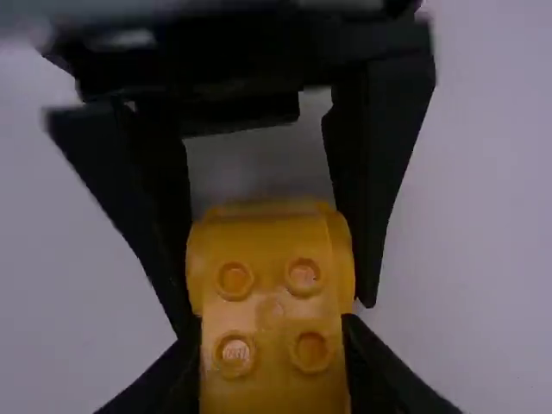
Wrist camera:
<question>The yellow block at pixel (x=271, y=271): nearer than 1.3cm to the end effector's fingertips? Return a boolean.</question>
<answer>false</answer>
